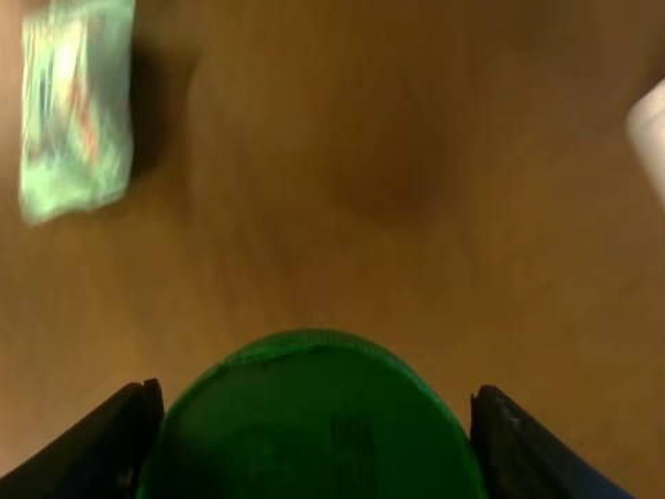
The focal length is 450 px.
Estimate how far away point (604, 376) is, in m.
0.27
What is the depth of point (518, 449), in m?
0.07
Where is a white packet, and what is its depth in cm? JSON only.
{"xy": [78, 33], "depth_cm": 25.4}
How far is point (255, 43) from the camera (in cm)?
28.9
